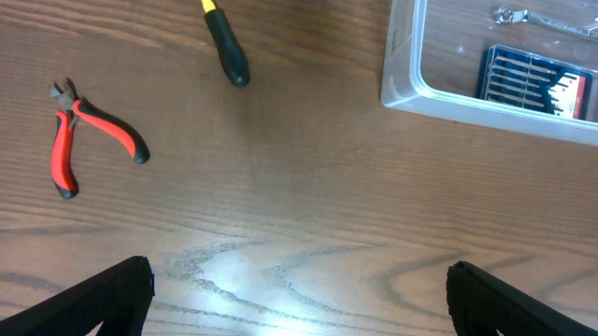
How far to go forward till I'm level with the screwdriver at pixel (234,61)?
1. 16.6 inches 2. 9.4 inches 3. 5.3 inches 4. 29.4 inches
2
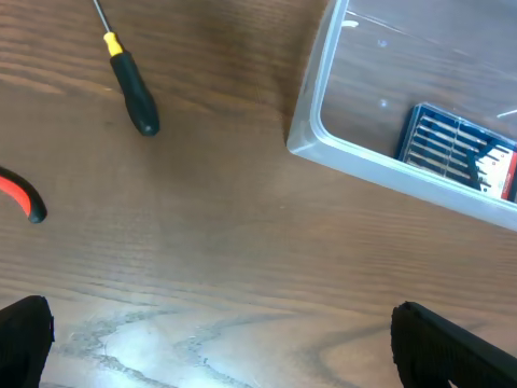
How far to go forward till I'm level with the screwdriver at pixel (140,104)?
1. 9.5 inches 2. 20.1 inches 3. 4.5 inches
1
